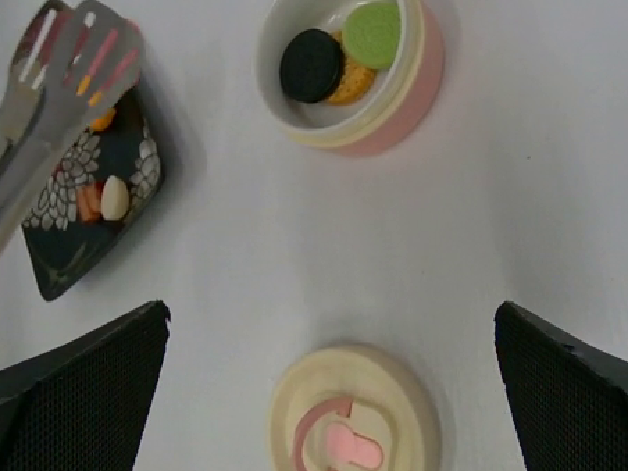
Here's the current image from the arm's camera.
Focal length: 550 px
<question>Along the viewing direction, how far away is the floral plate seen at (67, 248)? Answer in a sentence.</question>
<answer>As far as I can tell, the floral plate is 50.3 cm from the camera.</answer>
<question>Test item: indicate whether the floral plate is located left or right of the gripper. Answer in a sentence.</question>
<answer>In the photo, the floral plate is found to the left of the gripper.</answer>
